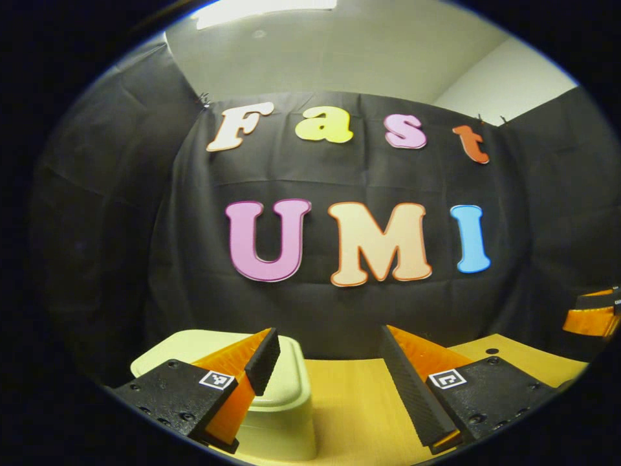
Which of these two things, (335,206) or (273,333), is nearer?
(273,333)

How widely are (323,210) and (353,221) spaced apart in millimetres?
104

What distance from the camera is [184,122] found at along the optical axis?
67.1 centimetres

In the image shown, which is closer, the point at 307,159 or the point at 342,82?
the point at 307,159

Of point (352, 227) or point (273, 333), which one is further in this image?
point (352, 227)

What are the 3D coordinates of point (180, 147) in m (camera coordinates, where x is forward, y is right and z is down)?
(0.709, -0.586, -0.422)

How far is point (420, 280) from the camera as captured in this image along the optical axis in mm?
586

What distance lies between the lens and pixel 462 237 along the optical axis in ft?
1.89

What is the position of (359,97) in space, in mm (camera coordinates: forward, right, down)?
(729, 203, -703)

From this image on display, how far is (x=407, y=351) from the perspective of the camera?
3.81 inches

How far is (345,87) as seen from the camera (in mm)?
1575

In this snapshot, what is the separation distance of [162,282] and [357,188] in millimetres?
841

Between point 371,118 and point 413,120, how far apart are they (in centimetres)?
19.1

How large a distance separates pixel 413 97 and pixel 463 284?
2232 millimetres

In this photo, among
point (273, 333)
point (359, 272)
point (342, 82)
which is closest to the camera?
point (273, 333)

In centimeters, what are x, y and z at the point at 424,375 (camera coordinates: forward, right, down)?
(6.7, 5.4, 8.0)

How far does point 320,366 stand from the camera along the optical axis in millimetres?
513

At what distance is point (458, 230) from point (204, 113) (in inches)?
49.83

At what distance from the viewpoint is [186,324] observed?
0.66 m

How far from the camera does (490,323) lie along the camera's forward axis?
482 millimetres

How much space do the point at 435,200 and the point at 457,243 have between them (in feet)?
0.63

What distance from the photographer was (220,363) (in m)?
0.09

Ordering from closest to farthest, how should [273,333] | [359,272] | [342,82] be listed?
[273,333] → [359,272] → [342,82]
